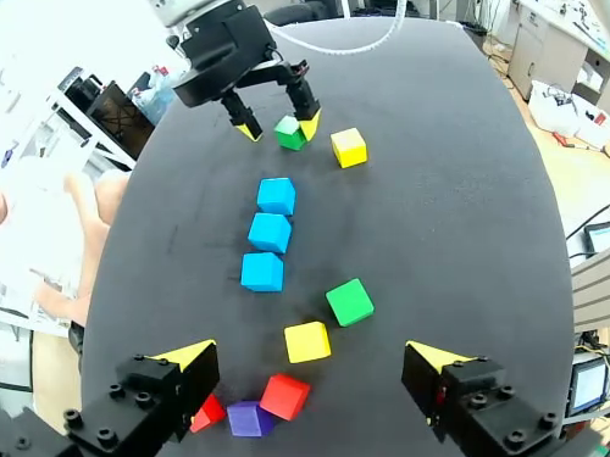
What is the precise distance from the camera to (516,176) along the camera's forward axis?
0.762 ft

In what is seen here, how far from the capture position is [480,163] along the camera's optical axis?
25.1 centimetres

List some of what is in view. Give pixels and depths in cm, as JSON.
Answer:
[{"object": "purple cube", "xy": [249, 418], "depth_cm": 17.1}, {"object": "yellow cube", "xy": [308, 341], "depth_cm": 19.1}, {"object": "red cube", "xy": [284, 396], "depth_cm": 17.4}]

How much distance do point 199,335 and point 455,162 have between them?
35.1 cm

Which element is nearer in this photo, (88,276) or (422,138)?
(422,138)

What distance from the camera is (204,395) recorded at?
8.4 cm

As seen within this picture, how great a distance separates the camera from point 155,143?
1.411 feet

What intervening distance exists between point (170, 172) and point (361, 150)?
0.979ft

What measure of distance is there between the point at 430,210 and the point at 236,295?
22.1 centimetres

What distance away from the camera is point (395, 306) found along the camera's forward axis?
213mm

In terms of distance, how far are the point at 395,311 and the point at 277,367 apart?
12.2 centimetres

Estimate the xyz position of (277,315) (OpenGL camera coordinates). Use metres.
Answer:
(-0.027, -0.083, -0.236)

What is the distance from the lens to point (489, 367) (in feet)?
0.188

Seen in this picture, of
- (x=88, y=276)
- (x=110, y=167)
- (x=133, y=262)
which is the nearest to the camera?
(x=133, y=262)

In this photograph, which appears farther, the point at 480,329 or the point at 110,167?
the point at 110,167

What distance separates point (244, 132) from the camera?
1.089 ft

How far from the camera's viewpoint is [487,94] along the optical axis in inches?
11.63

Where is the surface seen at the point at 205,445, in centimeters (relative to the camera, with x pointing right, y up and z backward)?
(-11.1, -23.1, -18.7)
